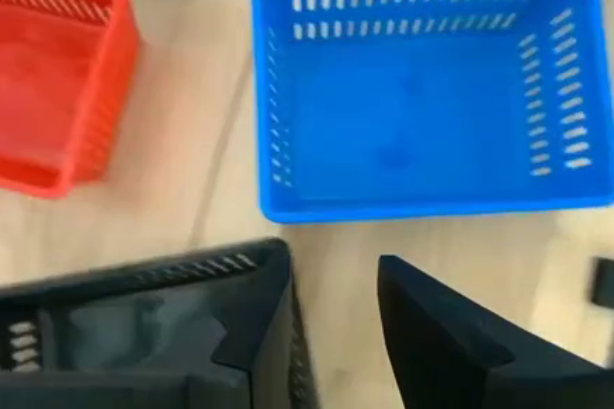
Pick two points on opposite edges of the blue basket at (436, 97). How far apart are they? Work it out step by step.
Real size: about 15.0 cm
Opposite edges: (258, 98), (609, 77)
Size in the image = sqrt((609 - 258)^2 + (98 - 77)^2) = 352 px
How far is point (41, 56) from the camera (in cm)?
25.7
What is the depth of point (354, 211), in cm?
19.6
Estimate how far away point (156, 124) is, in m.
0.26
